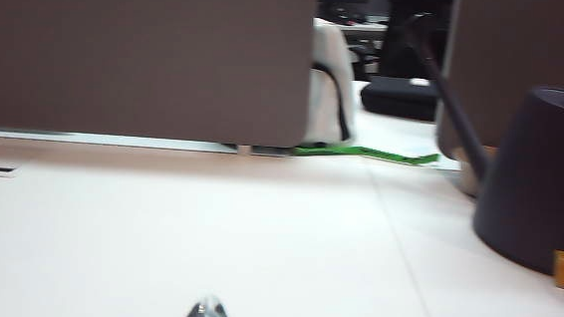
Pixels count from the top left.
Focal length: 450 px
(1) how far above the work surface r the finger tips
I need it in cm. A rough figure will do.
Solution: 20
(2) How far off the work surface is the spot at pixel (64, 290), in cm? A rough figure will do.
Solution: 0
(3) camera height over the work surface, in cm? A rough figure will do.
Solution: 27
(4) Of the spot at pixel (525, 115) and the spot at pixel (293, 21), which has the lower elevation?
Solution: spot at pixel (525, 115)
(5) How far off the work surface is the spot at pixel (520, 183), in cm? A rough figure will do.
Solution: 8
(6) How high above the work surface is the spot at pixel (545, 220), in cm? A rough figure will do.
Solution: 5
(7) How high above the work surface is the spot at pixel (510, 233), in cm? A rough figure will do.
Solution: 3
